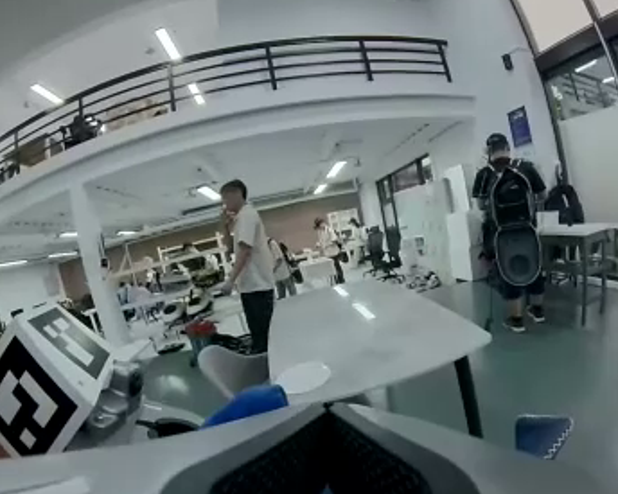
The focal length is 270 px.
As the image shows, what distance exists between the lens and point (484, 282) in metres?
3.31

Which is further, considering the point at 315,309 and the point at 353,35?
the point at 353,35

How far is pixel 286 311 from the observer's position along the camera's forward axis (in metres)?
1.36

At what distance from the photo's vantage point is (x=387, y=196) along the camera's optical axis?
607.9cm

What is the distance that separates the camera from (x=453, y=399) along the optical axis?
1359 mm

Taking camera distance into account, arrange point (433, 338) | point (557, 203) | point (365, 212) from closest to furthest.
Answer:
point (433, 338) < point (557, 203) < point (365, 212)

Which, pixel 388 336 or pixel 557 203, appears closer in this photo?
pixel 388 336

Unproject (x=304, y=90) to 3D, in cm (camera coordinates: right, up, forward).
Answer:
(-8.0, 197.5, 323.2)

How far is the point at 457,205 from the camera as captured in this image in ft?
12.98

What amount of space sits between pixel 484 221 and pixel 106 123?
545.5 cm

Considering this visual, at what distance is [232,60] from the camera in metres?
3.39

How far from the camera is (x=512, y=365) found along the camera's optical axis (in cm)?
146.1

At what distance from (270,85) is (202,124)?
1.14 meters

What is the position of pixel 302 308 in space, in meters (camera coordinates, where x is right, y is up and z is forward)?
(-0.035, -0.315, 1.378)

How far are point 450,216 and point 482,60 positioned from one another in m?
2.45

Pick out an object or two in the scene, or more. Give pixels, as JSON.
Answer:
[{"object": "cloth", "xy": [241, 408]}]

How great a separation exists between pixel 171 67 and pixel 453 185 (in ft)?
14.86

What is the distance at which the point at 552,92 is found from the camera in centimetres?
238.2
